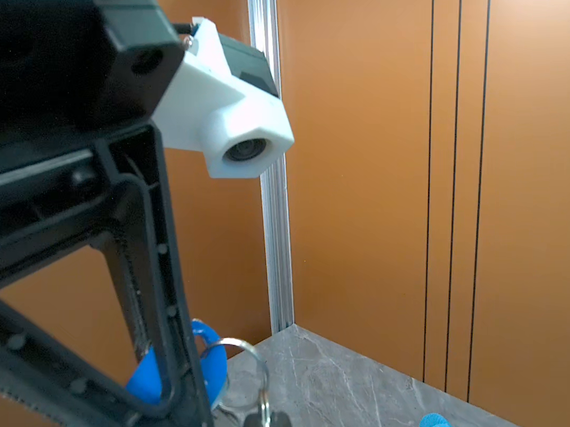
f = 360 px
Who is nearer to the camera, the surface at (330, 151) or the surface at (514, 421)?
the surface at (514, 421)

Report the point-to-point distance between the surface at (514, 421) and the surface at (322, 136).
about 54.3 cm

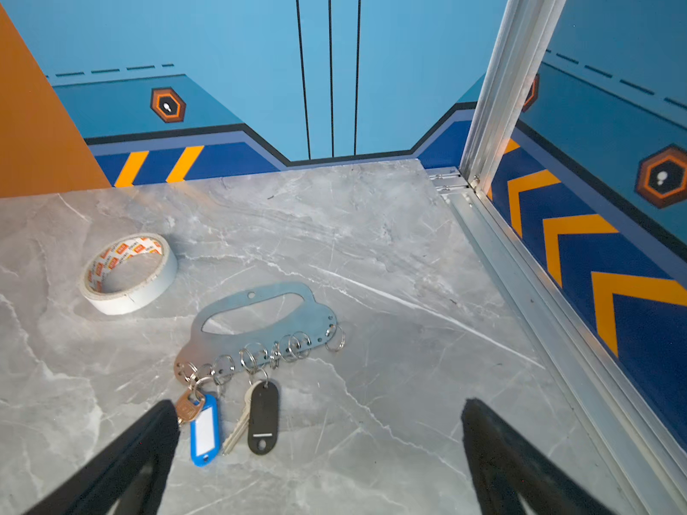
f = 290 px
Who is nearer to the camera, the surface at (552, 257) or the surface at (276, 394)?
the surface at (276, 394)

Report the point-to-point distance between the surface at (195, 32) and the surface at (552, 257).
about 50.7 cm

